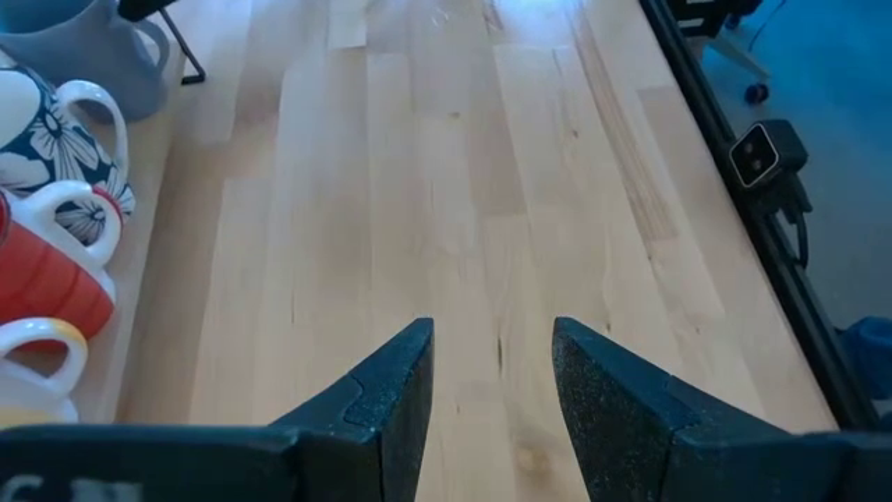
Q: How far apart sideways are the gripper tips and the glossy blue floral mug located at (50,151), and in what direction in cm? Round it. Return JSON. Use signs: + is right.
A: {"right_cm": -26}
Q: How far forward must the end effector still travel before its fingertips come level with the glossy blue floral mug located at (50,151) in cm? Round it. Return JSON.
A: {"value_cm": 19}
